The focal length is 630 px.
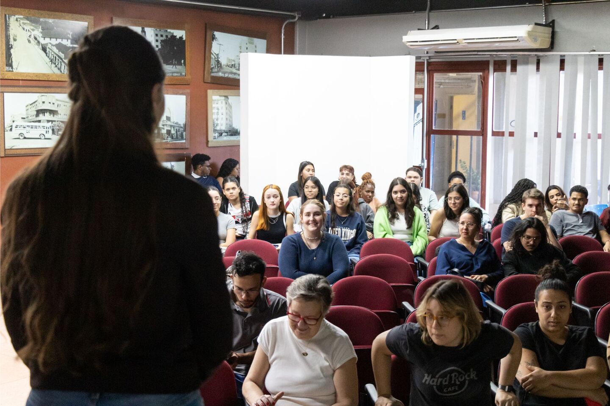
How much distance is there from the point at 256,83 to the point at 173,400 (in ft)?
24.8

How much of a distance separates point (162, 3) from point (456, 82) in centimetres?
437

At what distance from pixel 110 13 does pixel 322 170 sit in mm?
3471

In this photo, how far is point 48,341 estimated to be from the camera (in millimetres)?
982

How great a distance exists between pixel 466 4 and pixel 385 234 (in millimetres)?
4482

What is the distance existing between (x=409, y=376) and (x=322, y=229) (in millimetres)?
1967

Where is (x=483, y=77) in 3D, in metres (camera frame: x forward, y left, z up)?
(9.21, -2.59, 1.83)

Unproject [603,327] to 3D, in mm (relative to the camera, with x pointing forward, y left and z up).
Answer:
(3609, -1703, -711)

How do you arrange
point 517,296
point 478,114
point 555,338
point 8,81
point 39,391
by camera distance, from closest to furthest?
point 39,391, point 555,338, point 517,296, point 8,81, point 478,114

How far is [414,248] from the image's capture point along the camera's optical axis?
235 inches

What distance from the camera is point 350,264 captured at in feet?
17.8

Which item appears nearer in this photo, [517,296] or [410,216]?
[517,296]

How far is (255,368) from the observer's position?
2820 mm

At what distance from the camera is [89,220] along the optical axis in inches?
38.8

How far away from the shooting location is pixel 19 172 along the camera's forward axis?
107cm

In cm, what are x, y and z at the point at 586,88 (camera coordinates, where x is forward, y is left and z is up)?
(818, -364, 148)

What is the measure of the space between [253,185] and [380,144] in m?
1.97

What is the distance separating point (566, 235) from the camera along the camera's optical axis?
241 inches

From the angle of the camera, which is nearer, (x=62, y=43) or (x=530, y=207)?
(x=530, y=207)

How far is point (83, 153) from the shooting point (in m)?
1.01

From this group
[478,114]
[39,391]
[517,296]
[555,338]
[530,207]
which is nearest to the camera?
[39,391]

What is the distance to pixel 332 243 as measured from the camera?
4.86 m

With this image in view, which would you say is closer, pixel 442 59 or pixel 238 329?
pixel 238 329
